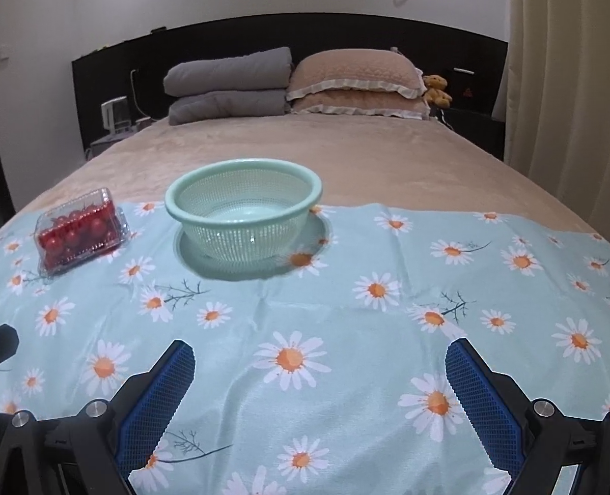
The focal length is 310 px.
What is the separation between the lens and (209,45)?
156.5 centimetres

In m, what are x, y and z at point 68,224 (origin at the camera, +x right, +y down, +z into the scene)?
(-0.358, -0.037, 0.374)

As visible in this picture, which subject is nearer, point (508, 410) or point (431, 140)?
point (508, 410)

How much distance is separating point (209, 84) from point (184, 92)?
0.478 ft

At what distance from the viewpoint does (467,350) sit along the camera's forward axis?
0.091 meters

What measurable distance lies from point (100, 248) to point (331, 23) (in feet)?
5.782

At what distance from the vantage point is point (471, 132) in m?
1.530

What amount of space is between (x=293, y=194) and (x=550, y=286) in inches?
15.40

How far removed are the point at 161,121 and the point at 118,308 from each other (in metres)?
1.508

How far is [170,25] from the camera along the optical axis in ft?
4.984

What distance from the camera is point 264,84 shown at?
52.78 inches

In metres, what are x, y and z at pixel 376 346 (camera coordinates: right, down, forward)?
(0.065, 0.091, 0.271)

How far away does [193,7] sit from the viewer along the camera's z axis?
146.3cm

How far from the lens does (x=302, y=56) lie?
159.9 cm

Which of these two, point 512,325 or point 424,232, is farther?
point 424,232

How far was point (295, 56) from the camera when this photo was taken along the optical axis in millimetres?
1600

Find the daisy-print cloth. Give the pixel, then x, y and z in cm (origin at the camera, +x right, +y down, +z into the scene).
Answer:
(367, 349), at (5.6, 9.2, 26.9)

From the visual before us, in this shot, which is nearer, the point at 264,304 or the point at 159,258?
the point at 264,304
